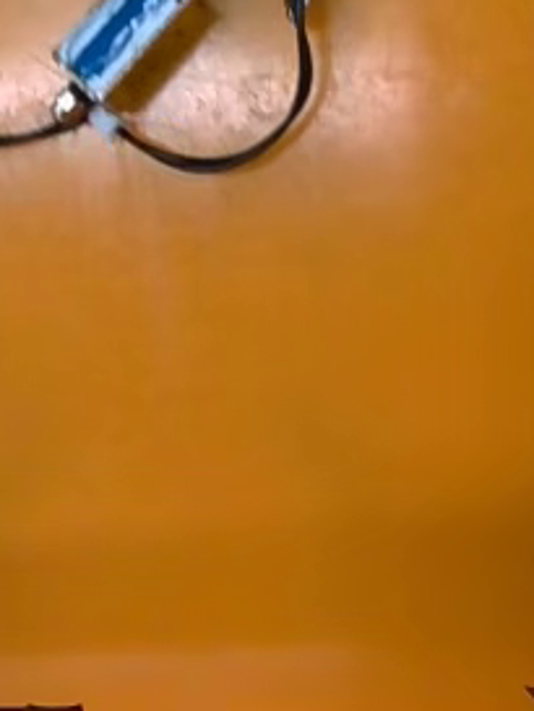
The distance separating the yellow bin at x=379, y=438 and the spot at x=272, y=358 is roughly 3 centimeters.
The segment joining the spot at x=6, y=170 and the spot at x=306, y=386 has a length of 8 centimeters.
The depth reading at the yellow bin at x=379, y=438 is 23 centimeters.
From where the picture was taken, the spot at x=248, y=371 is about 24 centimeters away.
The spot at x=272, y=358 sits 23 centimeters from the camera.
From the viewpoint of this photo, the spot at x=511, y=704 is 24 centimeters away.
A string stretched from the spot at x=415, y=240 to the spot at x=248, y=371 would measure 5 centimeters.
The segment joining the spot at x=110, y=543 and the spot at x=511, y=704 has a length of 10 centimeters.
